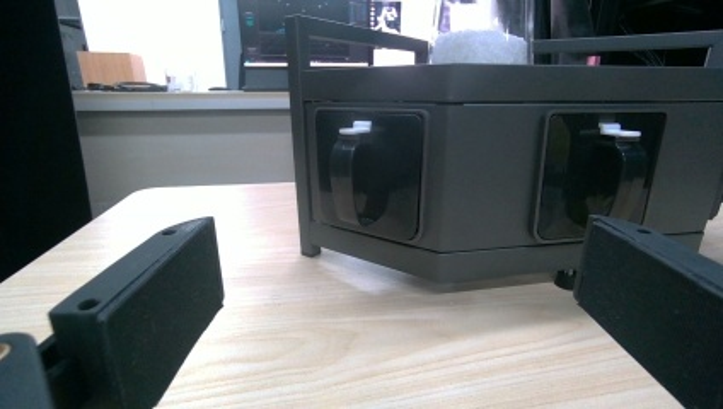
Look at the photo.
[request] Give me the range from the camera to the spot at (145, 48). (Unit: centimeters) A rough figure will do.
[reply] 337 cm
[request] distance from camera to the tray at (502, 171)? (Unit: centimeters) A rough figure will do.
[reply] 18 cm
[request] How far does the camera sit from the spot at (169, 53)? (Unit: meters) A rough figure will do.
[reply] 3.38 m
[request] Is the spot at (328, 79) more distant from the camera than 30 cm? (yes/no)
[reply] no
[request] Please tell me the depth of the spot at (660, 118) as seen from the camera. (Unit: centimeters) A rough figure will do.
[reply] 19 cm
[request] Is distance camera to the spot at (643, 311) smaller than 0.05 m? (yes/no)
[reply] no
